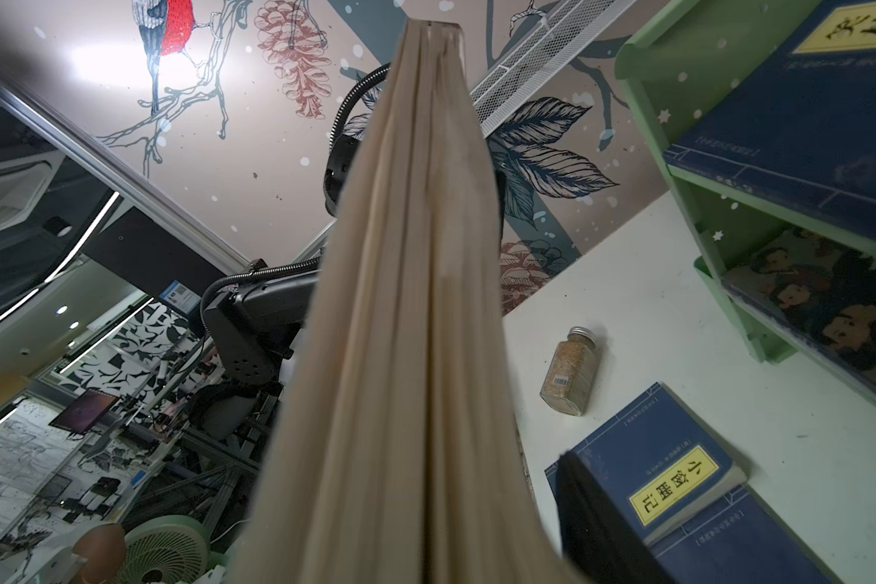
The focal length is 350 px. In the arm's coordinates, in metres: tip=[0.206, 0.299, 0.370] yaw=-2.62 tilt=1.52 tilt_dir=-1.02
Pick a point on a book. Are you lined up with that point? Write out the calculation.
Book: pixel (713, 537)
Going straight down, the gripper lands: below the image
Error right in the image ≈ 0.021 m
Error up in the image ≈ 0.099 m
Image right, in the arm's axes = (cos(yaw), sin(yaw)) = (cos(-2.62), sin(-2.62)) = (-0.867, -0.498)
Image up, in the arm's axes = (-sin(yaw), cos(yaw)) = (0.498, -0.867)
Move = error right * image right + error up * image up = 0.021 * (-0.867, -0.498) + 0.099 * (0.498, -0.867) = (0.031, -0.096) m
Target = tip + move = (0.206, 0.299) + (0.031, -0.096) = (0.237, 0.203) m
Distance to move = sqrt(0.031^2 + (-0.096)^2) = 0.101 m
Lined up (within 0.02 m)? 0.101 >= 0.02, so no
